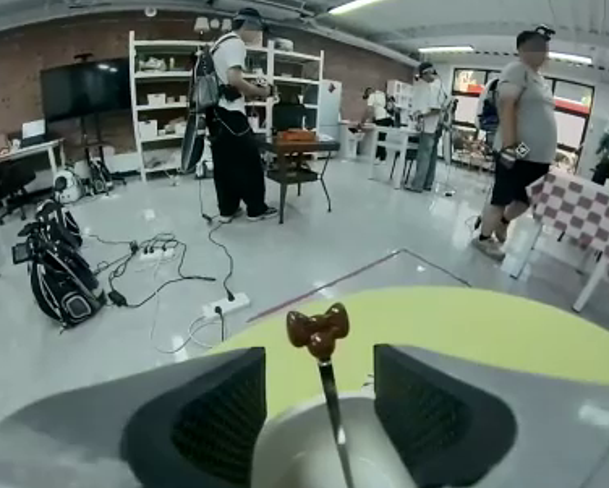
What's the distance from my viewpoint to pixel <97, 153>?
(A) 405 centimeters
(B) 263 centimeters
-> (B) 263 centimeters
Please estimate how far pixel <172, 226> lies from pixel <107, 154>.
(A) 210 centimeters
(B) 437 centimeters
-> (A) 210 centimeters
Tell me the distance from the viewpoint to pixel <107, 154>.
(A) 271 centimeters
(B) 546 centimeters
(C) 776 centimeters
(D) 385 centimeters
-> (A) 271 centimeters
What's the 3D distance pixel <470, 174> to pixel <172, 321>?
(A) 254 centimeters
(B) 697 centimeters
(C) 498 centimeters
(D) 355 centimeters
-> (C) 498 centimeters
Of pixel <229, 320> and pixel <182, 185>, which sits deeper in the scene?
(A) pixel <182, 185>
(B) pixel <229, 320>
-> (A) pixel <182, 185>
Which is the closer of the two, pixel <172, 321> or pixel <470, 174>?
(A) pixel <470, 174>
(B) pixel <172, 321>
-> (B) pixel <172, 321>
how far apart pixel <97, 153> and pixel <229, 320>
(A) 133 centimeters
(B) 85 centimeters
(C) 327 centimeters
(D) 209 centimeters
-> (C) 327 centimeters
